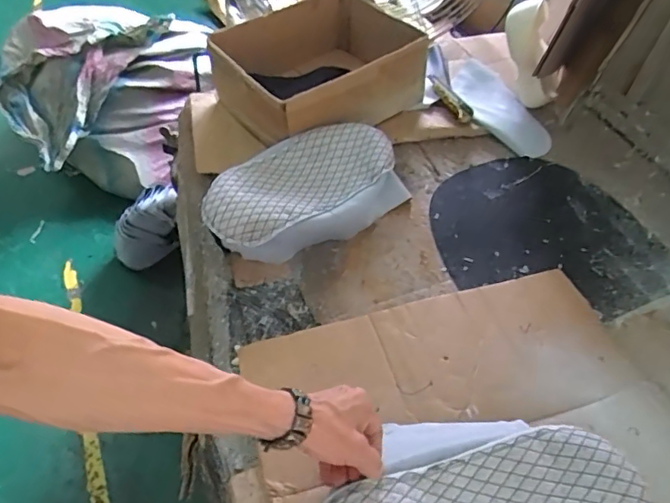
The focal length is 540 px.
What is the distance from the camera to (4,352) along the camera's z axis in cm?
34.1

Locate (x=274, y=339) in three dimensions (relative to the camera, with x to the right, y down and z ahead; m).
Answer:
(-0.082, 0.120, 0.731)

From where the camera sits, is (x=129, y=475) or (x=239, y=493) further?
(x=129, y=475)

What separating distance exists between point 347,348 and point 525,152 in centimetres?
54.2

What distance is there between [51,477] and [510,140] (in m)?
1.29

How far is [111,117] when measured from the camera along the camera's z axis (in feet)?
5.95

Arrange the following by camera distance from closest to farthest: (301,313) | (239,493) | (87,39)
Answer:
(239,493) < (301,313) < (87,39)

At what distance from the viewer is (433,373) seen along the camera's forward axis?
70.0 centimetres

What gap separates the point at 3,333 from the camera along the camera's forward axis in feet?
1.12

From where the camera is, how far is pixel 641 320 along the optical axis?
2.547 feet

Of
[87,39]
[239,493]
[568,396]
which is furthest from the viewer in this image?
[87,39]

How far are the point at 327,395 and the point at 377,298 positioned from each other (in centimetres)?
29.5

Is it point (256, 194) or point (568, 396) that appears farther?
point (256, 194)

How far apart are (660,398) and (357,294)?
417 millimetres

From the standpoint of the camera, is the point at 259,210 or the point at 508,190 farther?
the point at 508,190

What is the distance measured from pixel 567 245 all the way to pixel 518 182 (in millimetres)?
143

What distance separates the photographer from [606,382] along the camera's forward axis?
0.70m

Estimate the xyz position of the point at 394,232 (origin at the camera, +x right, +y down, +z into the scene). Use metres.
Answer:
(0.095, -0.031, 0.862)

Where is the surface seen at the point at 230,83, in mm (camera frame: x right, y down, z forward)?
(-188, -301, 966)

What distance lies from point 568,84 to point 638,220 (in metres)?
0.31

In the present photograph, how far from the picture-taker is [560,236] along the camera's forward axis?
86.8 cm

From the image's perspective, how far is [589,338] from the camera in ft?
2.45

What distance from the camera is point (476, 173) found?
37.87 inches
